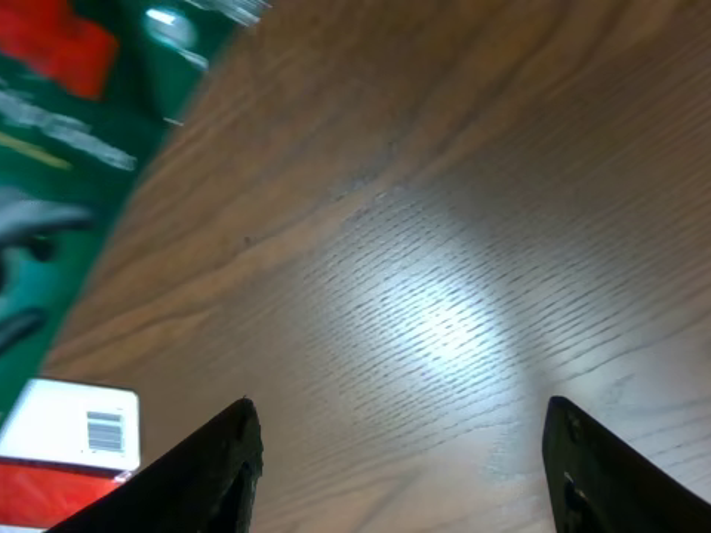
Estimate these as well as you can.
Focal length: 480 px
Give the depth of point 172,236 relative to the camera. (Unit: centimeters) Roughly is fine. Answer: Approximately 28 cm.
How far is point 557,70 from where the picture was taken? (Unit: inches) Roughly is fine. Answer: It's roughly 9 in from the lens.
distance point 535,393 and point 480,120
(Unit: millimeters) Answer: Estimated: 179 mm.
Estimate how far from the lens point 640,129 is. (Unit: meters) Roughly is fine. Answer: I'd estimate 0.23 m.
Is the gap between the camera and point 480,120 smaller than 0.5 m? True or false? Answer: True
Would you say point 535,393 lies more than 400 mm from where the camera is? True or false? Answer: False
